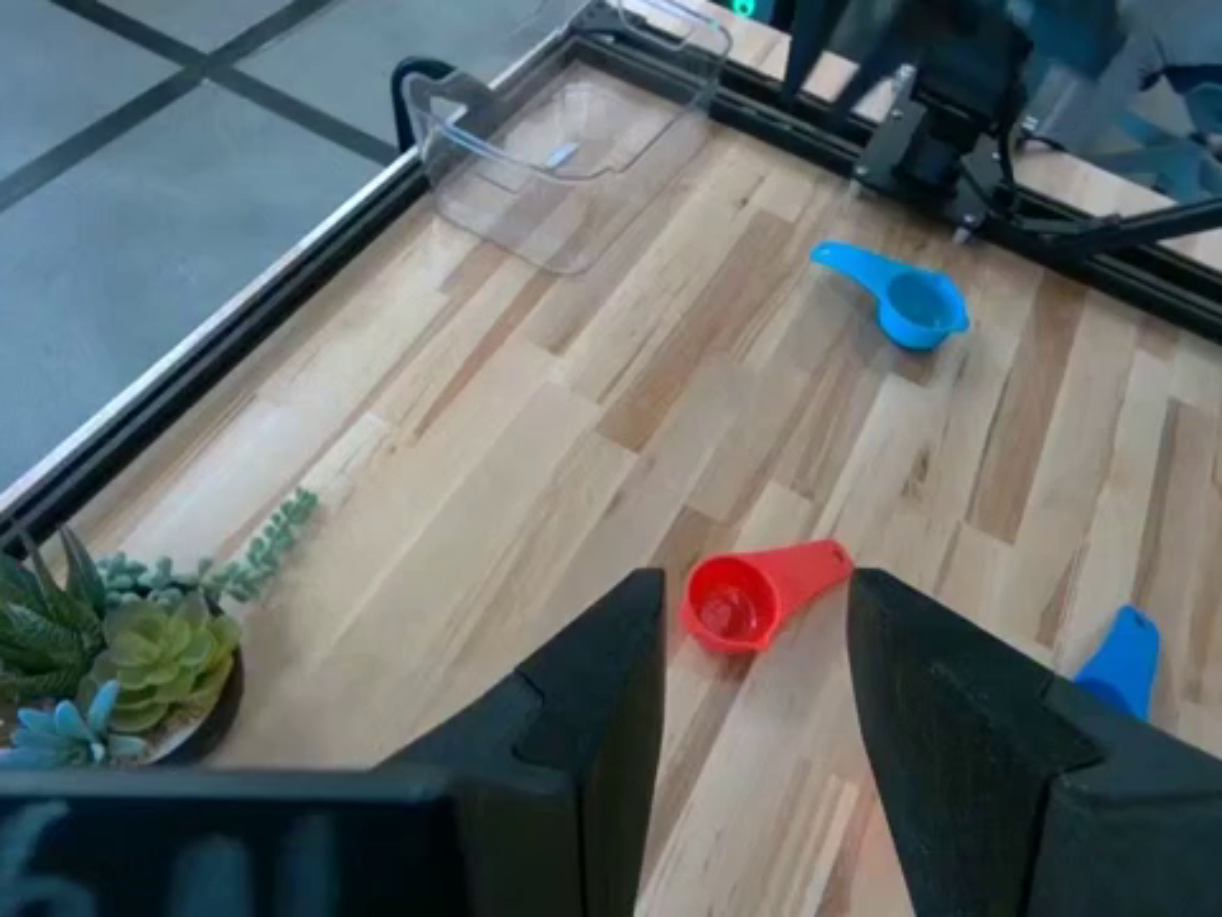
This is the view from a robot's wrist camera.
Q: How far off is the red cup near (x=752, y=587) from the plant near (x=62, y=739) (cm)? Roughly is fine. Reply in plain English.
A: Straight-line distance, the plant near (x=62, y=739) to the red cup near (x=752, y=587): 36 centimeters.
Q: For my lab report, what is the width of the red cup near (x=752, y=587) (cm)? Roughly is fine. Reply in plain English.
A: The red cup near (x=752, y=587) measures 5 centimeters across.
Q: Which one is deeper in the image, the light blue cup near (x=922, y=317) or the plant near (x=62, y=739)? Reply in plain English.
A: Ranking the plant near (x=62, y=739) and the light blue cup near (x=922, y=317) by depth, the farther comes out as the light blue cup.
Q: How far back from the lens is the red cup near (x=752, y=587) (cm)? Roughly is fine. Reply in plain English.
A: The estimated depth of the red cup near (x=752, y=587) from the camera is 52 centimeters.
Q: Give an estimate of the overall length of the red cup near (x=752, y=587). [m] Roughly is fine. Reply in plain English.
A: Taking its longest dimension, the red cup near (x=752, y=587) measures about 0.09 meters.
